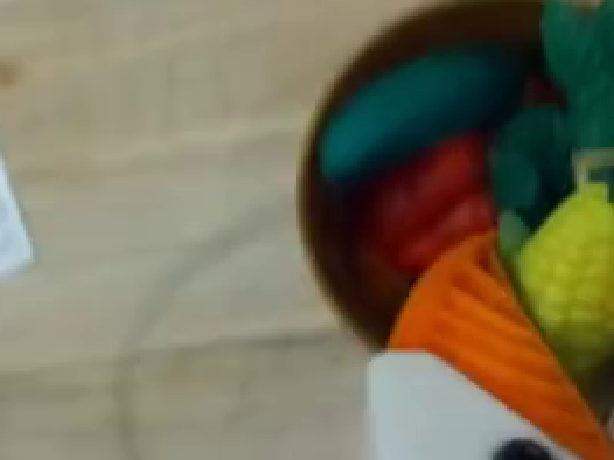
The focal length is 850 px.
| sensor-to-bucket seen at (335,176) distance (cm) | 33 |
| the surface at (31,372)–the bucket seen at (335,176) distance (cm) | 21 |
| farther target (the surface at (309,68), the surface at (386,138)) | surface at (309,68) |
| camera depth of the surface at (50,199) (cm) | 47 |
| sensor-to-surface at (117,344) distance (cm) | 44 |
